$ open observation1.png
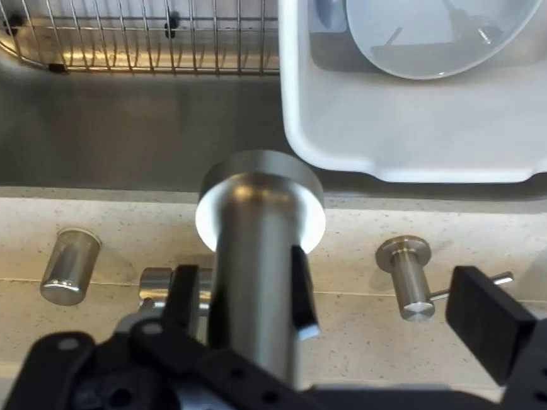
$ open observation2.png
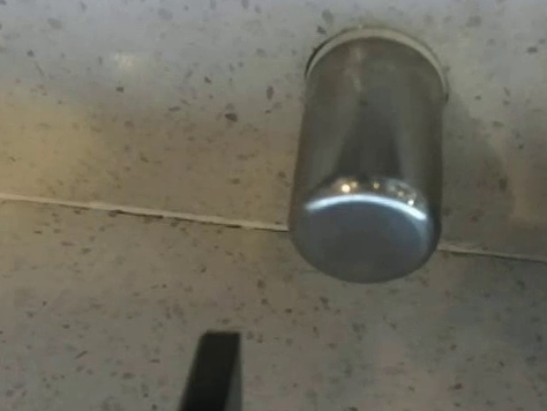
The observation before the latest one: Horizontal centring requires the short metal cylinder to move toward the right.
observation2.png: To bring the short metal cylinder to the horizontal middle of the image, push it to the left.
